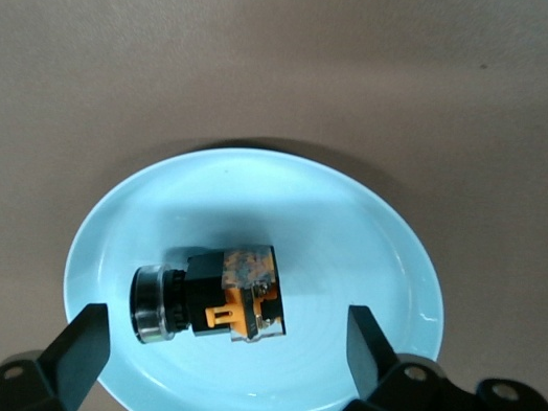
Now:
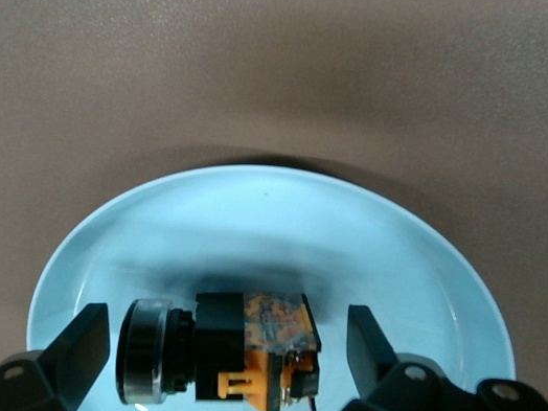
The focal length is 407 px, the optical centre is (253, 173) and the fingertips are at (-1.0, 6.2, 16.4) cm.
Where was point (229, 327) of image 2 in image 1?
[211, 276]
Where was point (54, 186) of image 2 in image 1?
[67, 189]
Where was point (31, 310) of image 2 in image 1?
[65, 283]
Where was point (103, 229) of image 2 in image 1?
[109, 215]
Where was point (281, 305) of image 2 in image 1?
[253, 256]
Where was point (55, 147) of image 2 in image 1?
[62, 160]
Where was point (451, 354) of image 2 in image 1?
[398, 285]
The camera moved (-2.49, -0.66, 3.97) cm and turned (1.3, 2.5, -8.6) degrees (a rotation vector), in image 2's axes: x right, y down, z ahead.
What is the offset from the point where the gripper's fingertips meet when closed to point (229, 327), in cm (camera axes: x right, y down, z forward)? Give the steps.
In image 1: (211, 276)
Lens distortion: small
With the camera's turn undone = (211, 276) rotated by (-1.3, -2.5, 8.6) degrees = (177, 278)
Parallax in x = 177 - 229 = -52 px
Pixels from centre = 177 - 253 = -76 px
Depth = (focal length * move right - pixels from centre * move ahead) / parallax = (407 * (-2.49) - (-76) * 3.97) / (-52) = (-1013.43 - (-301.72)) / (-52) = -711.71 / (-52) = 13.7 cm
Right of the camera = (x - centre x) * depth / focal length = (229 - 253) * 13.7 / 407 = -0.8 cm
Down from the camera = (y - centre y) * depth / focal length = (327 - 173) * 13.7 / 407 = 5.2 cm
Offset = (right, down, depth) - fingertips = (-0.8, 5.2, 13.7) - (-1.0, 6.2, 16.4) = (0.2, -1.0, -2.7) cm
Would the fingertips close on that exact spot? maybe
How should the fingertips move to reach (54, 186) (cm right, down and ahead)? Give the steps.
In image 1: (67, 189)
Lens distortion: small, but the shift is too small to rely on once the turn is undone
Depth: about 15.7 cm
Right of the camera = (x - centre x) * depth / focal length = (54 - 253) * 15.7 / 407 = -7.7 cm
Down from the camera = (y - centre y) * depth / focal length = (186 - 173) * 15.7 / 407 = 0.5 cm
Offset = (right, down, depth) - fingertips = (-7.7, 0.5, 15.7) - (-1.0, 6.2, 16.4) = (-6.7, -5.7, -0.7) cm
Would the fingertips close on that exact spot? no
